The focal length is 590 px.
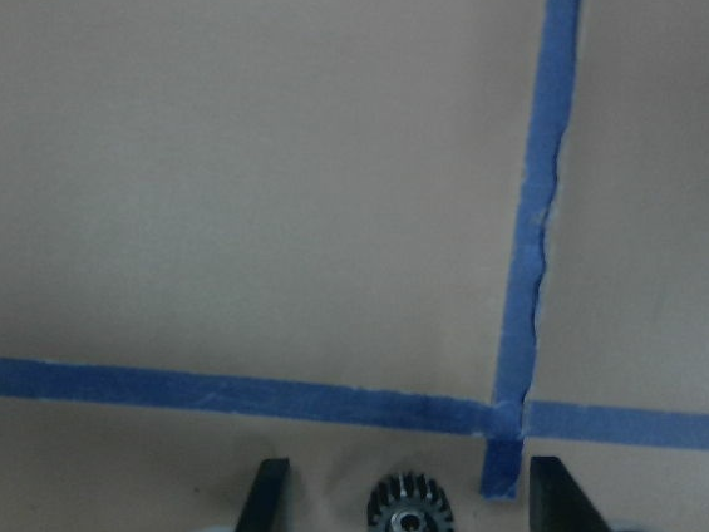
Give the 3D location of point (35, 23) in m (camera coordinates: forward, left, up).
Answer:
(0.139, 0.074, 0.057)

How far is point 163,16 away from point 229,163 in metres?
0.037

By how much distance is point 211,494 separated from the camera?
15.8 cm

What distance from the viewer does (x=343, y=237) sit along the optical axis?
0.485ft

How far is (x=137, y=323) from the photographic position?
0.151m

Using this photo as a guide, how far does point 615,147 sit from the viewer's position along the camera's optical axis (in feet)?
0.475

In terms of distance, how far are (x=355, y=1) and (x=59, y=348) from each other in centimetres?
11.3

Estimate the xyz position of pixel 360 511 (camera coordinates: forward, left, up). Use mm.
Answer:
(159, -2, -67)

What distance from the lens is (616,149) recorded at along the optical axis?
14.5 cm

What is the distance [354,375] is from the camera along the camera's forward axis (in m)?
0.154

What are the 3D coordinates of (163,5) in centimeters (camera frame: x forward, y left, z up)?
(13.9, 4.5, 6.1)

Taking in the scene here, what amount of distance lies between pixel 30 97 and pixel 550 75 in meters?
0.125

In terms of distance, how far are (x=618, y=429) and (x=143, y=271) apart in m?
0.132

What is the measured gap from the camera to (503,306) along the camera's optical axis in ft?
0.496

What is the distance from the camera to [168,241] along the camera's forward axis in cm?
14.8

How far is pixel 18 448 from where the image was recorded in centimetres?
15.6

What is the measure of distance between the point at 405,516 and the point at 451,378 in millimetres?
38

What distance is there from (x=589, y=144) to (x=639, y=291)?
0.041 m
